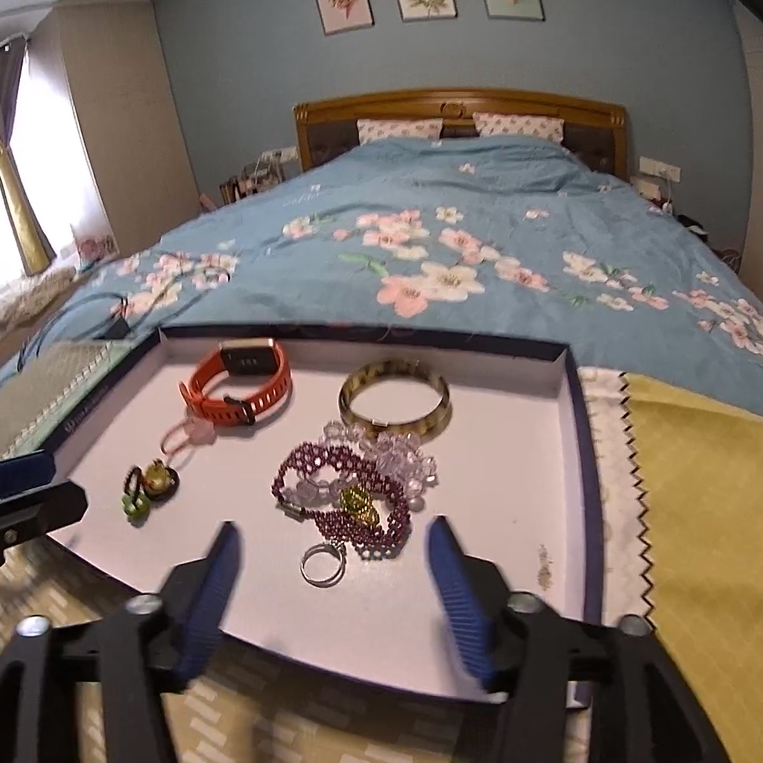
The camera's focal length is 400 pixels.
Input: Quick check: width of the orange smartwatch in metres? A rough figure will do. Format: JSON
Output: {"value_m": 0.07}
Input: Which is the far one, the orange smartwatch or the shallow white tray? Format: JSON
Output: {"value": "orange smartwatch"}
